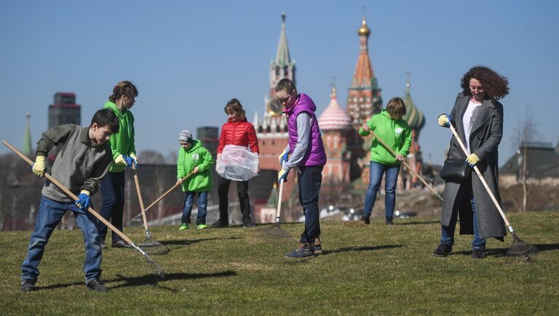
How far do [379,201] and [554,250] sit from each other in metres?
65.3

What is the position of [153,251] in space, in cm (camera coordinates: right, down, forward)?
(-143, 106, 1066)

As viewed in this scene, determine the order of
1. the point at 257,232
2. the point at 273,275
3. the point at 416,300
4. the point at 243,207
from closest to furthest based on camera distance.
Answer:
the point at 416,300 → the point at 273,275 → the point at 257,232 → the point at 243,207

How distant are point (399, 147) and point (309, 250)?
12.2 feet

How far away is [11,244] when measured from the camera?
12578 mm

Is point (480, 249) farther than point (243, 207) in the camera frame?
No

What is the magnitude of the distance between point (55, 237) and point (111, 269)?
404 cm

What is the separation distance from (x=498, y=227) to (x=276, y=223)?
2.46m

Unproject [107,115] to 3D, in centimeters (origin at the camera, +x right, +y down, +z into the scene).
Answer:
(-148, -37, 806)

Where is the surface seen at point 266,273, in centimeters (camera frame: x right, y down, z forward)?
(-12, 111, 898)

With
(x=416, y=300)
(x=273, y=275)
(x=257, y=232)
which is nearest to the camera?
(x=416, y=300)

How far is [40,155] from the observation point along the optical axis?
26.5 ft

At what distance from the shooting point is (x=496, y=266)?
9.09m

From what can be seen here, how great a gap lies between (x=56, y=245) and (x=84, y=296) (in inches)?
168

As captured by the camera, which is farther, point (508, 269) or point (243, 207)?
point (243, 207)

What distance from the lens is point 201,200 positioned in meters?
14.6

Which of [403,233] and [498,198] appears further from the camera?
[403,233]

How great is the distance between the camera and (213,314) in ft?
23.4

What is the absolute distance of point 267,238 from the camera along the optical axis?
1017 centimetres

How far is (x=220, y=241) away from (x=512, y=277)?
4405 mm

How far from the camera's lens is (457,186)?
9727 mm

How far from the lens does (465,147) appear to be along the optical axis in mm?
9742

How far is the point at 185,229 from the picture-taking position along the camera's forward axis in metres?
13.8
